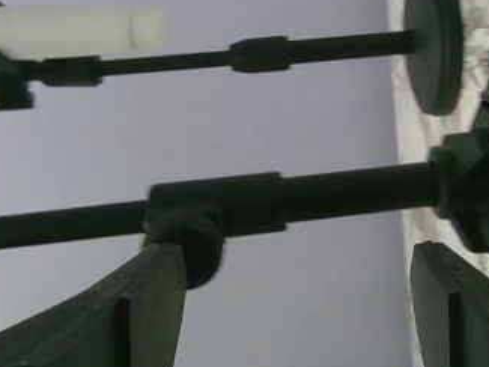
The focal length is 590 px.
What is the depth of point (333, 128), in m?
0.68
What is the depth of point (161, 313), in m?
0.12
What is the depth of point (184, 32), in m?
0.65
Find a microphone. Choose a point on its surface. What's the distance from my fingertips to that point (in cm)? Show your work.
Where the fingertips would meet: pixel (298, 254), depth ≈ 14.9 cm
Microphone: pixel (18, 33), depth ≈ 35.2 cm
Forward = object depth − fingertip depth = 35.2 − 14.9 = 20.3 cm
Right of the fingertips ≈ -17.7 cm
Down from the fingertips ≈ -10.5 cm
Straight-line distance = √(forward² + right² + down²) = √(20.3² + (-17.7)² + (-10.5)²) = 28.9 cm
